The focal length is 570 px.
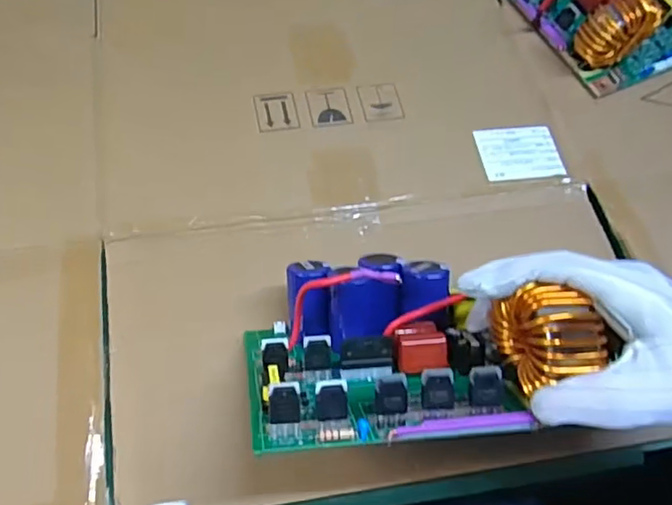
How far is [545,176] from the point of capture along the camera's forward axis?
0.501m

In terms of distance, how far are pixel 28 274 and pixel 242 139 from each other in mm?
199

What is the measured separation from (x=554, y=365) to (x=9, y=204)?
15.47 inches

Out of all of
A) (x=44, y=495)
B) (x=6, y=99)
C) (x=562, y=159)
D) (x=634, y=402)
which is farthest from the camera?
(x=562, y=159)

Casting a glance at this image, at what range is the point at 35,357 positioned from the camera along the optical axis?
1.233 ft

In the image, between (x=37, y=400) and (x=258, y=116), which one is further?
(x=258, y=116)

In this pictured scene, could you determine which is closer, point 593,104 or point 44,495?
point 44,495

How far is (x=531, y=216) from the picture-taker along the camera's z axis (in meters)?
0.480

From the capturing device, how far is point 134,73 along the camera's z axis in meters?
0.485

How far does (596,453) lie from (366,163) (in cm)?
26.5

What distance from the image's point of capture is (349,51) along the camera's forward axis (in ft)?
1.716

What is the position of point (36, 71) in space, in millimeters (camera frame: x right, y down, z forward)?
(-266, -160, 472)

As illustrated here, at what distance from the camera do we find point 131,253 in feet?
1.373

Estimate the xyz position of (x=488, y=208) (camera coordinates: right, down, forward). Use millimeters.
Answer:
(120, -37, 478)

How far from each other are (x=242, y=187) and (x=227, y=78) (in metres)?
0.111

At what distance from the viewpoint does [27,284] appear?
1.303 ft

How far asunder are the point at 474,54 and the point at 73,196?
38.9 cm

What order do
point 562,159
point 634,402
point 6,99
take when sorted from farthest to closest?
point 562,159
point 6,99
point 634,402

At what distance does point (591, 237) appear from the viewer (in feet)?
1.580

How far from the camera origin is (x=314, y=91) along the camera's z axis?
502 millimetres

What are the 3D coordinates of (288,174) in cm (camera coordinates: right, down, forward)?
(-4.1, -6.5, 46.3)

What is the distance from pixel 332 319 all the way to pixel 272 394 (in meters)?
0.096

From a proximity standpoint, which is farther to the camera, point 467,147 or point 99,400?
point 467,147
